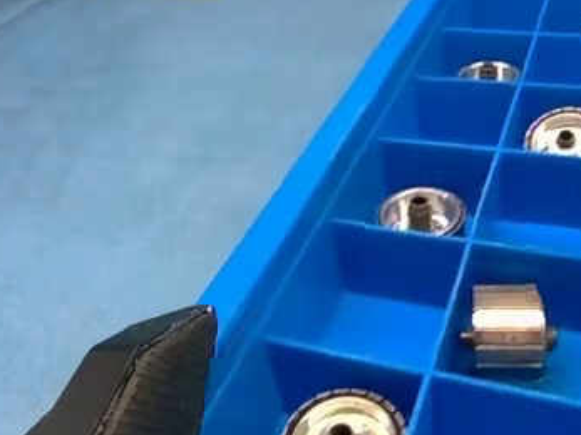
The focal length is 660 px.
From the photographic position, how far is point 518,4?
348 mm

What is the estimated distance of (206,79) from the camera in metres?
0.420

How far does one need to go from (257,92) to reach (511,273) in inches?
9.02

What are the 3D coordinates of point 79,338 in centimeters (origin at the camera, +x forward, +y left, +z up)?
(26.1, 8.0, -4.7)

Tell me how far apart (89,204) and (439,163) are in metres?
0.173

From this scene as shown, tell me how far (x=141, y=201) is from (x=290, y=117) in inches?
3.71

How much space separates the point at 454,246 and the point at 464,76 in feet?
0.438

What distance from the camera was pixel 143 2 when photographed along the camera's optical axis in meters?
0.549

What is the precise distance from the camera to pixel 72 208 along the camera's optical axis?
13.05 inches

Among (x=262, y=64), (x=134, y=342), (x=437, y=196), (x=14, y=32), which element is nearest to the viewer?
(x=134, y=342)

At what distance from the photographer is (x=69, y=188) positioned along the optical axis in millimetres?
345

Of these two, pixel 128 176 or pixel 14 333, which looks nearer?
pixel 14 333

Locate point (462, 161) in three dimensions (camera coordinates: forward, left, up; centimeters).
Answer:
(24.9, -6.6, 2.2)

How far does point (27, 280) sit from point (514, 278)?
20.3 cm

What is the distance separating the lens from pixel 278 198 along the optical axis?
0.698ft

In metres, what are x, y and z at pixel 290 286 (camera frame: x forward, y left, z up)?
(0.203, 0.000, -0.021)

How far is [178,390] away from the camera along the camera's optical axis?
8.9 cm

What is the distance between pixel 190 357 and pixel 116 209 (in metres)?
0.241

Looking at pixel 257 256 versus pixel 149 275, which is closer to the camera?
pixel 257 256

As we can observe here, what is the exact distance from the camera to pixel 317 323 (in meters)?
0.222

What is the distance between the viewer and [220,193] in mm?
321

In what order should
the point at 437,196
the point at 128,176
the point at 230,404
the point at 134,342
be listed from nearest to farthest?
the point at 134,342
the point at 230,404
the point at 437,196
the point at 128,176

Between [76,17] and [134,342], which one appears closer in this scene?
[134,342]
